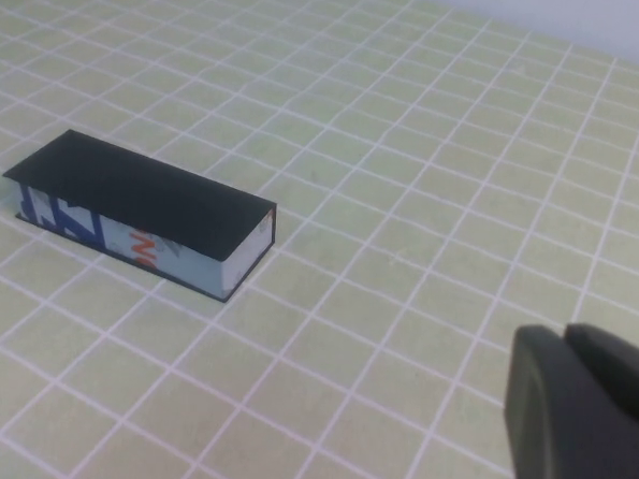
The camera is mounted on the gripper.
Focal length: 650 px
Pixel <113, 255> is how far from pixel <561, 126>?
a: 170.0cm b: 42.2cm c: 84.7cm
b
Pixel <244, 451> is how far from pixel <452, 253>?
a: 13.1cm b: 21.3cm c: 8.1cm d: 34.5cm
b
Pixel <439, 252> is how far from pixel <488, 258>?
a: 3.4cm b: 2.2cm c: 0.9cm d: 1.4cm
a
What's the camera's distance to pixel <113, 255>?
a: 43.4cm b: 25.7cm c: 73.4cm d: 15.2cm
a
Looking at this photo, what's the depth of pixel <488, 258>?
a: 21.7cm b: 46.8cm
b
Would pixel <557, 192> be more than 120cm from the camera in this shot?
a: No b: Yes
a
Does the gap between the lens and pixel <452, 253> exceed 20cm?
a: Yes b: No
a
